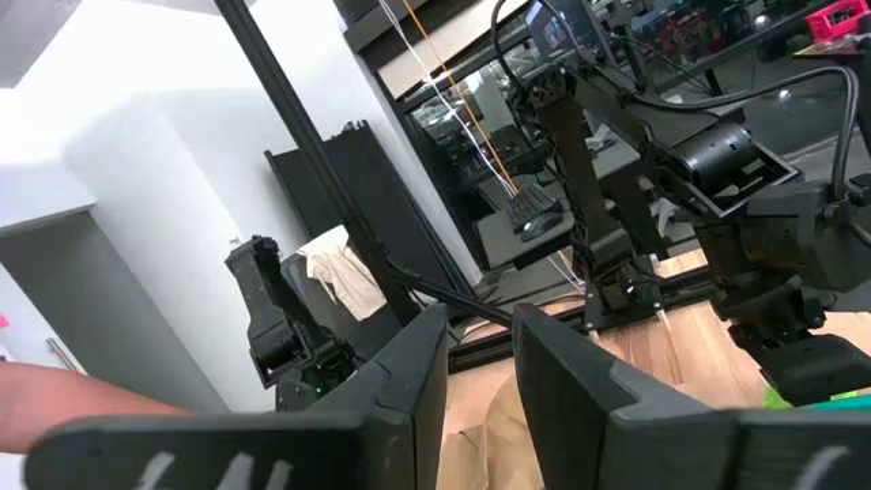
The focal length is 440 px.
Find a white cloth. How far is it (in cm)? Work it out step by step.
Location: (334, 266)
Edges: (317, 236), (364, 318)
Size in the image = sqrt((364 - 317)**2 + (318 - 236)**2) = 95 px
True size ~ 43.7 cm
Depth = focal length * true size / size in the image = 440 * 43.7 / 95 = 202.4 cm
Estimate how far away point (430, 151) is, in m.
3.668
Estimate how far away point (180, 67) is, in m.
3.122
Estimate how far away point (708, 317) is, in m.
0.615
